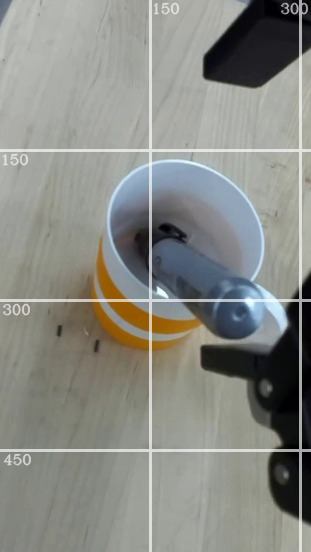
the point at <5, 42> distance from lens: 13.4 inches
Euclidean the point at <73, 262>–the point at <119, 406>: 3.4 inches
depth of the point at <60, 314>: 10.6 inches
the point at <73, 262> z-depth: 11.2 inches
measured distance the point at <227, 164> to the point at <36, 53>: 5.9 inches
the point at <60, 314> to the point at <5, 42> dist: 7.7 inches
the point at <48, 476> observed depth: 9.2 inches
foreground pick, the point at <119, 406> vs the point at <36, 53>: the point at <119, 406>
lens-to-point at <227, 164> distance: 13.5 inches
